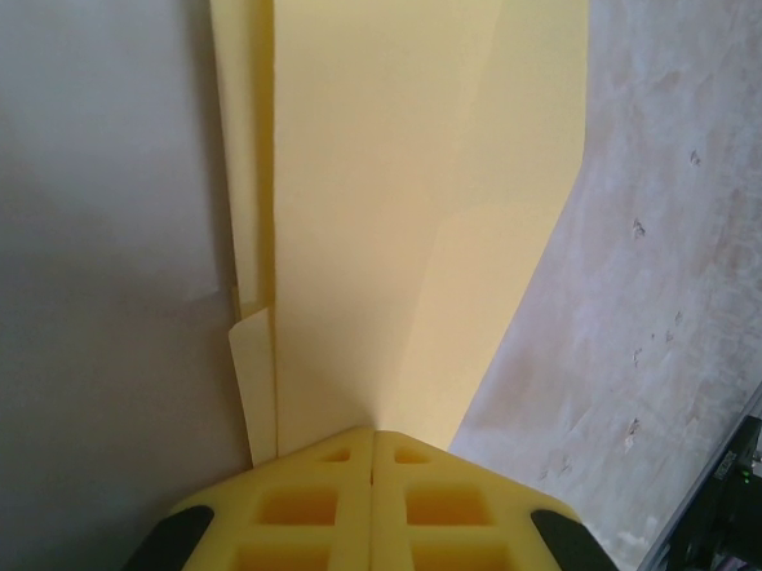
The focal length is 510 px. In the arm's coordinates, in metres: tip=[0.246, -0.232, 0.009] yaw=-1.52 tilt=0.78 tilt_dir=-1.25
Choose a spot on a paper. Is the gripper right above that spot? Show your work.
Paper: at (432, 74)
Spot straight below the gripper: (363, 452)
Error right in the picture ≈ 0.013 m
Error up in the picture ≈ 0.067 m
Picture right, in the arm's axes = (cos(yaw), sin(yaw)) = (cos(-1.52), sin(-1.52)) = (0.051, -0.999)
Picture up, in the arm's axes = (-sin(yaw), cos(yaw)) = (0.999, 0.051)
Move = error right * picture right + error up * picture up = 0.013 * (0.051, -0.999) + 0.067 * (0.999, 0.051) = (0.068, -0.010) m
Goal = tip + move = (0.246, -0.232) + (0.068, -0.010) = (0.314, -0.242) m
Distance to move = sqrt(0.068^2 + (-0.010)^2) = 0.069 m
Lined up (within 0.02 m)? 0.069 >= 0.02, so no
